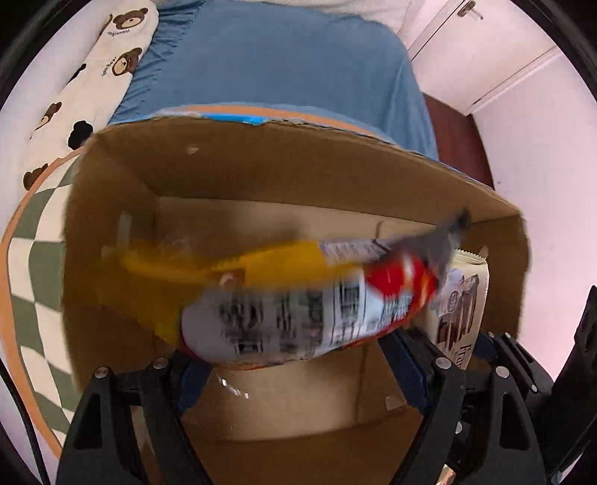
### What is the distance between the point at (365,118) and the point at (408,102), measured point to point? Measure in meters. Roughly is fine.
~0.23 m.

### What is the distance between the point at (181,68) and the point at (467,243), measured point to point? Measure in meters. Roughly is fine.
~0.91 m.

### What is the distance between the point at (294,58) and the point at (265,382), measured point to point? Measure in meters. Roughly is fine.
~0.90 m.

